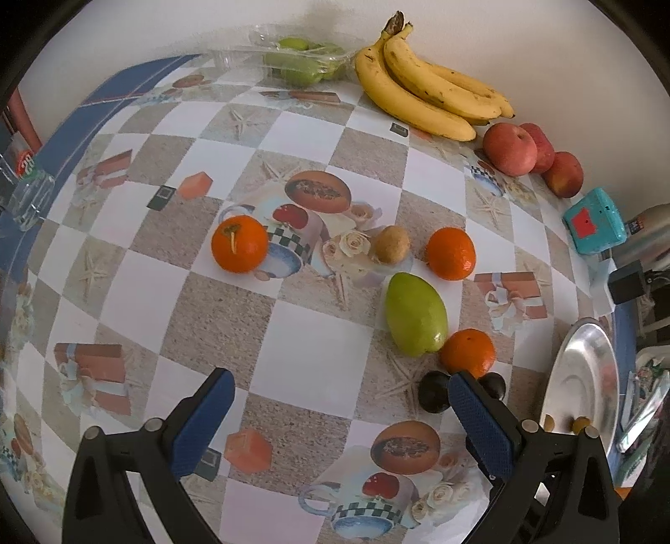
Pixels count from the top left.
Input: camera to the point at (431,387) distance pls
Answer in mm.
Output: The camera is separated from the point at (431,387) by 146 millimetres.
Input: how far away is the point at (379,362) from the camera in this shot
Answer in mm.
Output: The distance from the camera to the point at (379,362) is 163 millimetres.
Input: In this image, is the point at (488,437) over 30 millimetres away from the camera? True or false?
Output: True
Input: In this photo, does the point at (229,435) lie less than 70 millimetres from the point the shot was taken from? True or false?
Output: False
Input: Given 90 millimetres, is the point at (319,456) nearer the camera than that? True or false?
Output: False
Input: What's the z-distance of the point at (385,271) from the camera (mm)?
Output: The point at (385,271) appears at a camera distance of 182 millimetres.
